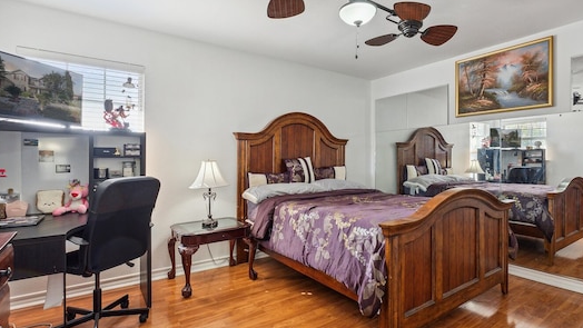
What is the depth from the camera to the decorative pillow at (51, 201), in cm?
267.6
